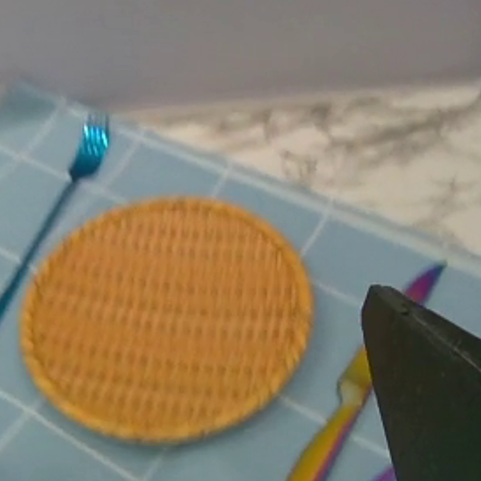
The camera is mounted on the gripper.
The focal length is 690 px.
1. Planning a pinch grasp on the orange woven mat @ x=162, y=318: how wide is it?
17.7 cm
2. Which sits in front relative to the camera, the orange woven mat @ x=162, y=318 or the blue fork @ x=39, y=230?
the orange woven mat
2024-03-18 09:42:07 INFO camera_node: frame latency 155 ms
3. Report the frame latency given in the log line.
155 ms
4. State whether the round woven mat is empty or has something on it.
The round woven mat is empty.
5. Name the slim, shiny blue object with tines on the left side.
It is a fork.
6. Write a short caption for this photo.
A round woven mat lies between a blue fork and a rainbow-coloured knife on a blue checked cloth.
